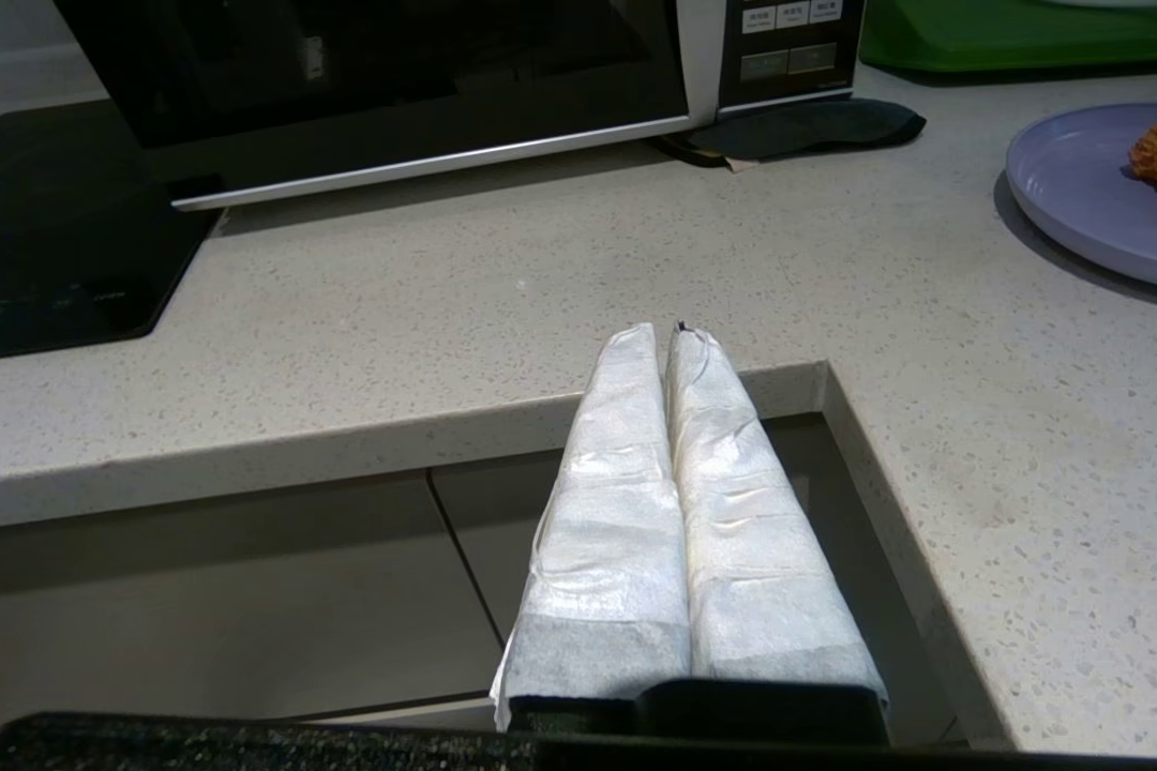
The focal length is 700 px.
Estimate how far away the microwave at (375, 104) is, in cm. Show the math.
True size ≈ 41.5 cm
Endpoints: (117, 104), (768, 104)
Apparent size = 768 - 117 = 651 px
Depth = focal length × true size / apparent size = 700 × 41.5 / 651 = 44.6 cm
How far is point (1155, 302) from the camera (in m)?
0.35
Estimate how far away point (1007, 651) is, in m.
0.24
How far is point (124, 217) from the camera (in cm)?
53.3
